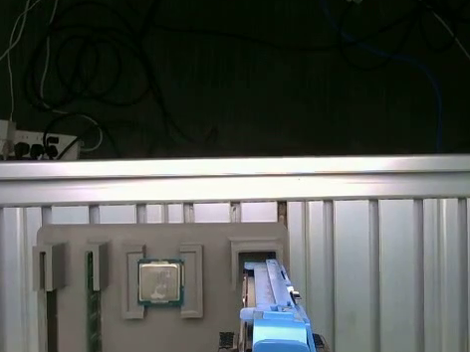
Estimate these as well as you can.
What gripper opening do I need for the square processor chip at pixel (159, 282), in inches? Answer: 1.4 in or so.
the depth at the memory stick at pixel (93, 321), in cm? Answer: It's 31.0 cm away.
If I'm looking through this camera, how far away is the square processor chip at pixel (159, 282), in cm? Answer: That's 31.3 cm.
